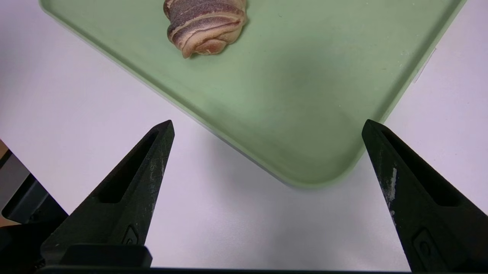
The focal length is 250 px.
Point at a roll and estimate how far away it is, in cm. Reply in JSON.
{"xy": [206, 22], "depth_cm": 18.4}
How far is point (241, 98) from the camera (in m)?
0.206
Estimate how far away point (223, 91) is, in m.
0.211
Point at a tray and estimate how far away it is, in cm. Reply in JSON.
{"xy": [305, 75], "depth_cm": 19.6}
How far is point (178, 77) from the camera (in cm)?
22.5
